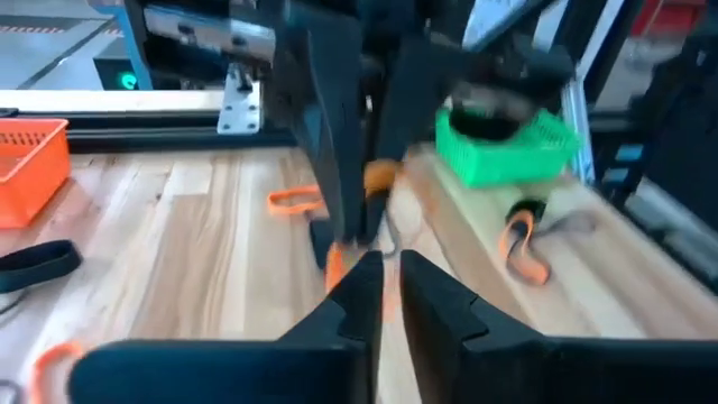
lateral correction for the orange basket at [30, 185] - Left 30.2 centimeters
lateral correction for the green basket at [527, 158] - Right 17.9 centimeters
the green basket at [527, 158] forward offset from the gripper tips along the tool axis - 31.1 centimeters
the orange basket at [30, 185] ahead of fingertips along the tool axis - 20.5 centimeters
